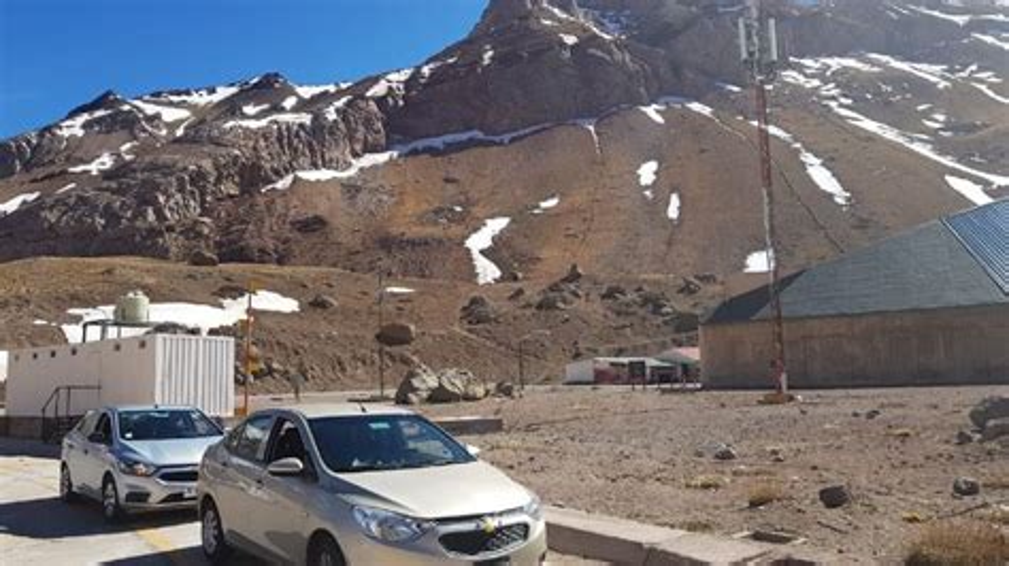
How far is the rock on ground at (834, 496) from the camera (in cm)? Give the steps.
Opposite edges: (818, 496), (851, 496)
True size ≈ 39.9 cm
Size in the image = 851 - 818 = 33 px
Focal length ≈ 1010 px
Distance = focal length · true size / size in the image = 1010 · 39.9 / 33 = 1221.2 cm
